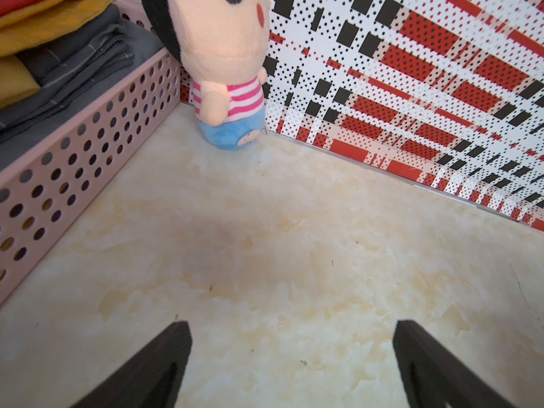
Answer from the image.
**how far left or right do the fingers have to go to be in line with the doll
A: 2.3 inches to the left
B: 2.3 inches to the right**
A

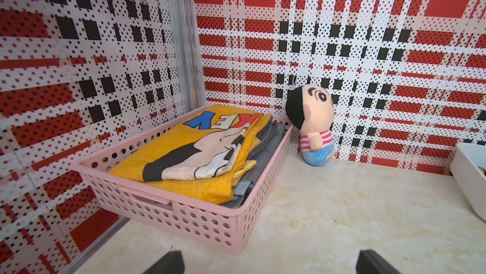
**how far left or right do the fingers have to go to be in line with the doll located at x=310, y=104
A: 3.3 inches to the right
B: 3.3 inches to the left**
A

